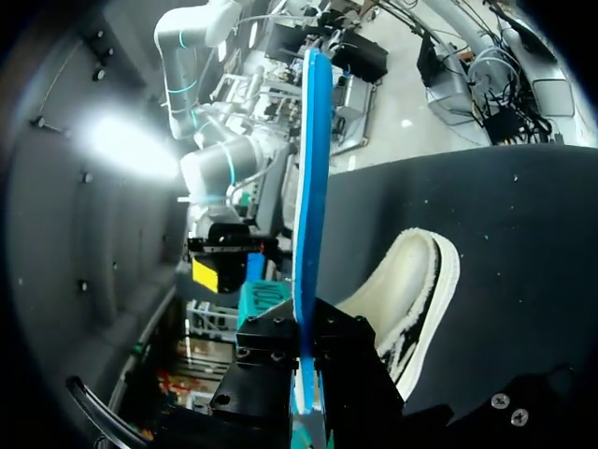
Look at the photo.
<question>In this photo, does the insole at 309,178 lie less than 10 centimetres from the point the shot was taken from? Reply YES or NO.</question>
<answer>YES.</answer>
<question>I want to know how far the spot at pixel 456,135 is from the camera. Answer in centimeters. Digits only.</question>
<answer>73.0</answer>
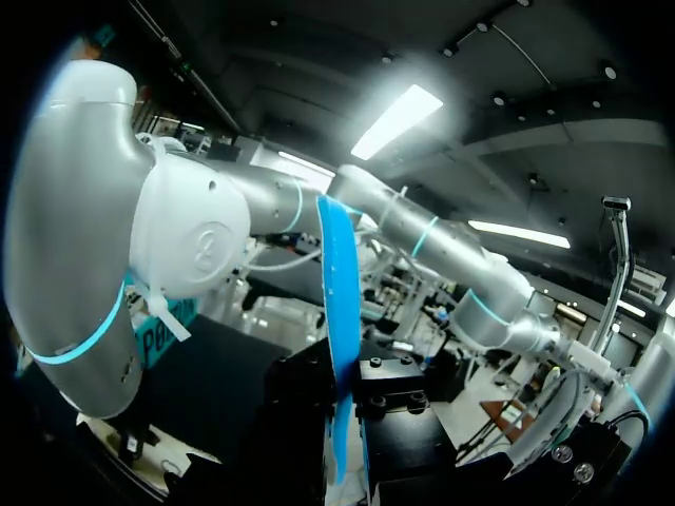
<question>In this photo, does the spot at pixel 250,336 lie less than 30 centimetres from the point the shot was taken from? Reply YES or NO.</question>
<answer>NO.</answer>
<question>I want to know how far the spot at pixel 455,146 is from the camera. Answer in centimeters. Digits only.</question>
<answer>242.1</answer>
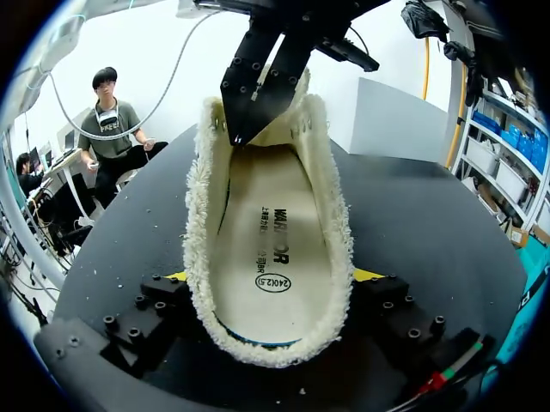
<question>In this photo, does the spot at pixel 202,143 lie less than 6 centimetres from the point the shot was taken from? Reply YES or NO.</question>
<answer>NO.</answer>
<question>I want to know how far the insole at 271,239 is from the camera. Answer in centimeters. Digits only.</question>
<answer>10.7</answer>
